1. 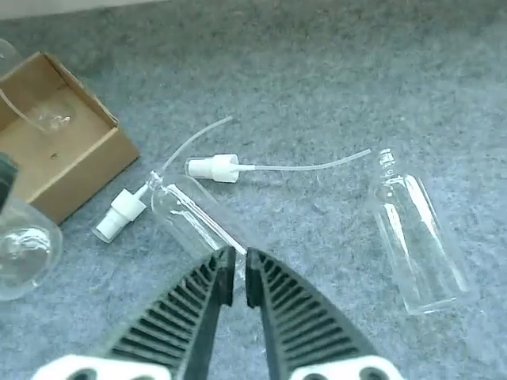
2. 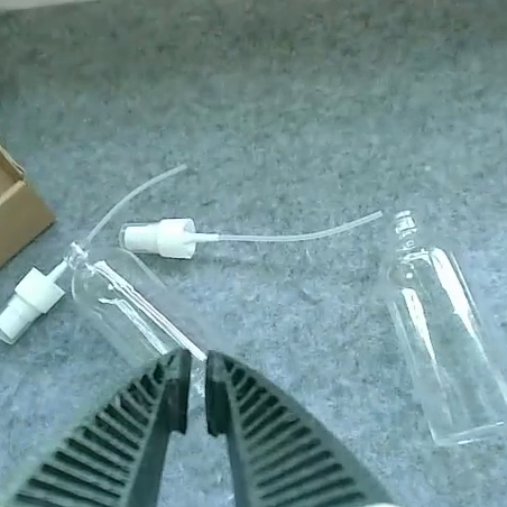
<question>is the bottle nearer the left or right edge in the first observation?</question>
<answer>right</answer>
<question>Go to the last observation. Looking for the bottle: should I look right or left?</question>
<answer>right</answer>
